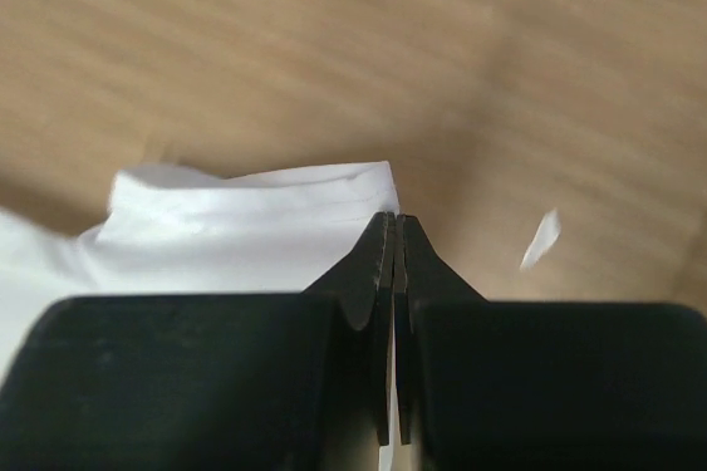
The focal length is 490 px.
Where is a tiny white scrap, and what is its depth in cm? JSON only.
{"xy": [548, 232], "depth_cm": 22.9}
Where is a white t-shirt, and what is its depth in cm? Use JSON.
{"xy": [185, 231], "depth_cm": 23.9}
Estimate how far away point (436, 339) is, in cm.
3.4
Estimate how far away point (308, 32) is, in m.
0.233
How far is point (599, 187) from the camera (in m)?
0.226
